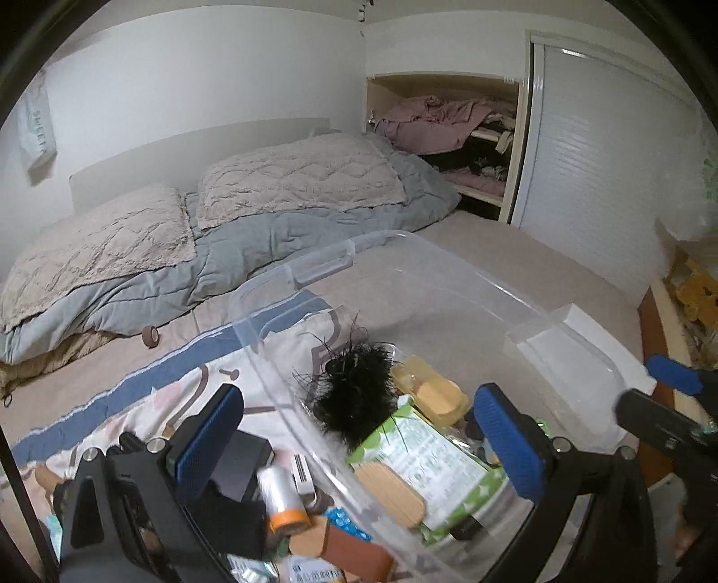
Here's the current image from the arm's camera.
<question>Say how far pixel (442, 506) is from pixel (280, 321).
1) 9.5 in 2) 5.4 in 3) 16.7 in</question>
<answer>3</answer>
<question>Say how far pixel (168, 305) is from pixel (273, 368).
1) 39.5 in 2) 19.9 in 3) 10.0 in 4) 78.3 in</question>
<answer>2</answer>
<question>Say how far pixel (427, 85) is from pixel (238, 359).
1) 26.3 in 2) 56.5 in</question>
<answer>2</answer>
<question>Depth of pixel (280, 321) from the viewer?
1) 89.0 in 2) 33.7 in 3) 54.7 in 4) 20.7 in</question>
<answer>4</answer>
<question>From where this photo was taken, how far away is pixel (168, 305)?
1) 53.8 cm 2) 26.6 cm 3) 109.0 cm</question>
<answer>1</answer>
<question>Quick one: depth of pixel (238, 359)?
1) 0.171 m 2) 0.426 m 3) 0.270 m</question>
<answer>2</answer>
